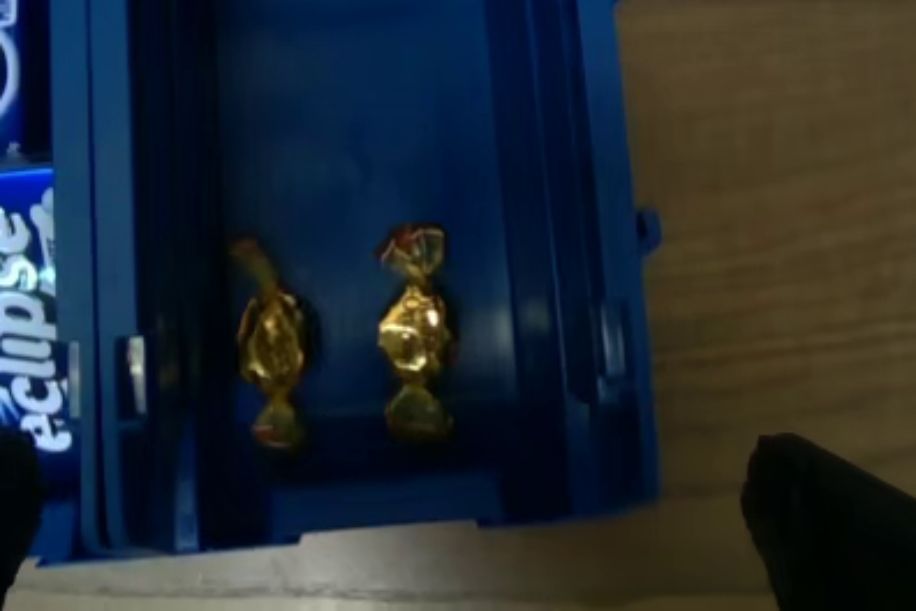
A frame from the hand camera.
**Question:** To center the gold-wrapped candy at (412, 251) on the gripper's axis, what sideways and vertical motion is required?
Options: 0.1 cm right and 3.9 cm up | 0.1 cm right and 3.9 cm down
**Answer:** 0.1 cm right and 3.9 cm down

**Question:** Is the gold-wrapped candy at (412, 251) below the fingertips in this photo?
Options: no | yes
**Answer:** no

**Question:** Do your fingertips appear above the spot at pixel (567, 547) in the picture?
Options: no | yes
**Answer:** yes

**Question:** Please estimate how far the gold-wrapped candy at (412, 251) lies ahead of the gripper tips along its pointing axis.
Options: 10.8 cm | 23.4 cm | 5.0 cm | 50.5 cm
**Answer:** 10.8 cm

